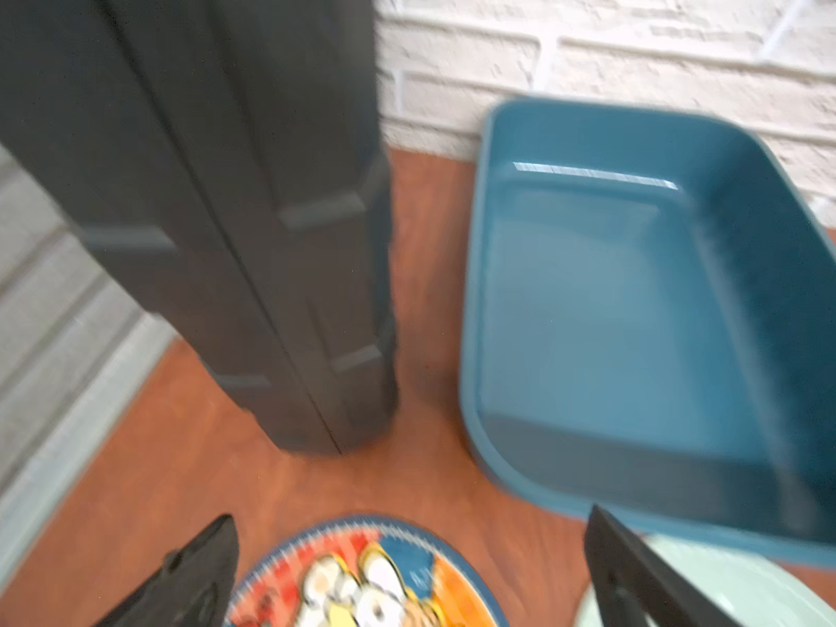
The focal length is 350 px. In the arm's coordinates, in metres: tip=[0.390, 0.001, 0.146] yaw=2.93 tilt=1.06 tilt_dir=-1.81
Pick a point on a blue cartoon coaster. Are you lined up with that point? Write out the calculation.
Blue cartoon coaster: at (371, 587)
Going straight down, the gripper lands at: (404, 548)
Offset right in the image ≈ -0.019 m
Offset up in the image ≈ -0.017 m
Image right, in the arm's axes = (cos(yaw), sin(yaw)) = (cos(2.93), sin(2.93)) = (-0.978, 0.210)
Image up, in the arm's axes = (-sin(yaw), cos(yaw)) = (-0.210, -0.978)
Move = offset right · image right + offset up · image up = -0.019 · (-0.978, 0.210) + (-0.017) · (-0.210, -0.978) = (0.022, 0.013) m
New position = tip + move = (0.390, 0.001) + (0.022, 0.013) = (0.412, 0.014) m
Distance to move = √(0.022² + 0.013²) = 0.026 m
Lined up (within 0.02 m)? 0.026 ≥ 0.02, so no
